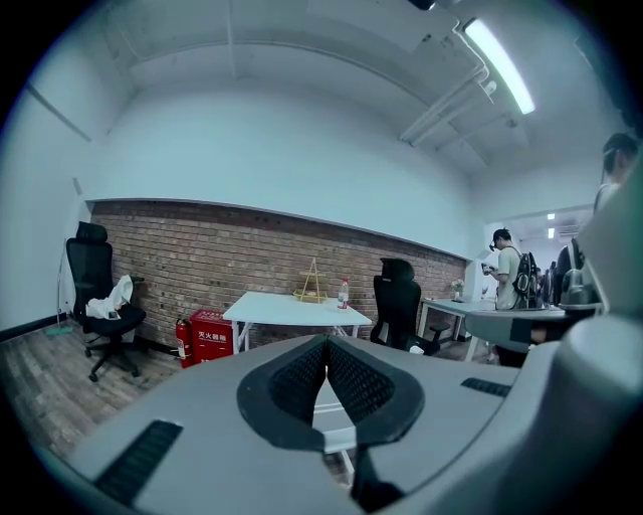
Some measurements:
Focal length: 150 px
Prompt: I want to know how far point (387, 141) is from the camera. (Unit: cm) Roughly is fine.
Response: Around 147 cm.

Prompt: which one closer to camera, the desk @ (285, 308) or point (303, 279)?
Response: The desk @ (285, 308) is closest.

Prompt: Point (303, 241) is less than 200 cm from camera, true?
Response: yes

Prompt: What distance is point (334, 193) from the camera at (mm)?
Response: Point (334, 193) sits about 1282 mm away.

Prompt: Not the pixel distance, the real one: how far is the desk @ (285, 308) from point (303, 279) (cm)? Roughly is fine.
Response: About 44 cm.

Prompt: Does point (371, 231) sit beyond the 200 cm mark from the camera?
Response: no

